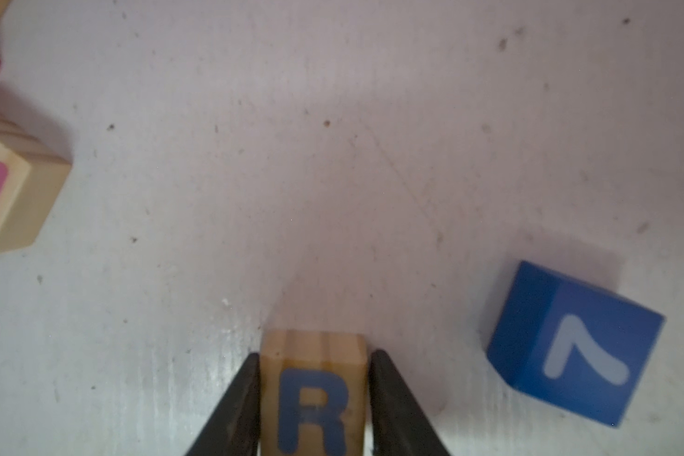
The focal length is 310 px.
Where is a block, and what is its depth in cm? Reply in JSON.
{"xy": [574, 337], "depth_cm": 7.9}
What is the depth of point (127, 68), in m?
0.097
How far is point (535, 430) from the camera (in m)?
0.097
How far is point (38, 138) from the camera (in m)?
0.101
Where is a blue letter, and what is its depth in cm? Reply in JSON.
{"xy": [296, 378], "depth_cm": 8.2}
